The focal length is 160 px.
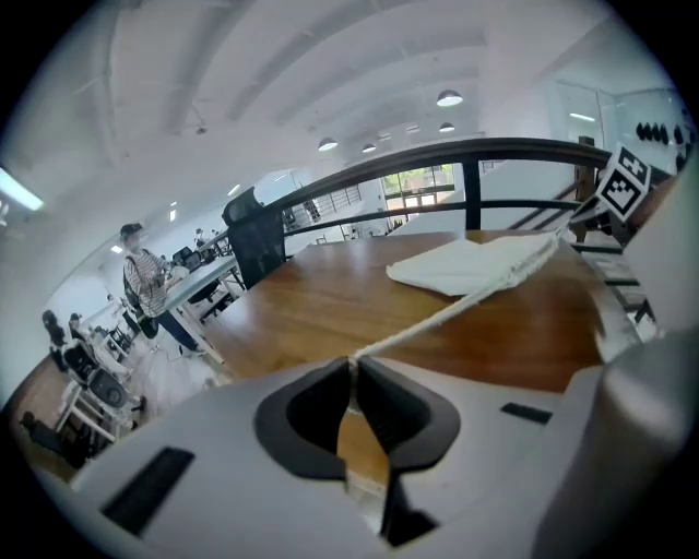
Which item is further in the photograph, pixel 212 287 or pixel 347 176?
pixel 212 287

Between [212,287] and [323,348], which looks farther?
[212,287]

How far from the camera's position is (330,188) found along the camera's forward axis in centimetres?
70.6

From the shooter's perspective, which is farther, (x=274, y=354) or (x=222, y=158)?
(x=222, y=158)

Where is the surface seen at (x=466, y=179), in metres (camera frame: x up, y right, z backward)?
(0.348, 0.414, -0.465)

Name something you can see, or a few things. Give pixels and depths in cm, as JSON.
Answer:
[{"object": "bag", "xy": [471, 262], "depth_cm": 31.2}]

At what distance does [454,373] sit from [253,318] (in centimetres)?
44.2

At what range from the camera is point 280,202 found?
2.854 ft

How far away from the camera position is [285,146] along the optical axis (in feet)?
12.206

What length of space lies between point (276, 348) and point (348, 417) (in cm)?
18.7

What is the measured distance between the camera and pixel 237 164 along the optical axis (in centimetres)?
307.4

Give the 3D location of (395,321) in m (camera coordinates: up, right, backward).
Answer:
(-0.072, 0.074, -0.259)

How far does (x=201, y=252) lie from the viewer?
209.9cm

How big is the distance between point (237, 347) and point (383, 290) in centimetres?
34.5

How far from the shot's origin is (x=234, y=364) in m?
0.270

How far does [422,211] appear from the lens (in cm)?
62.3

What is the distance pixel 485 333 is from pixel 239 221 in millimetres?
1191

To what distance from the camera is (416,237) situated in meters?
0.521
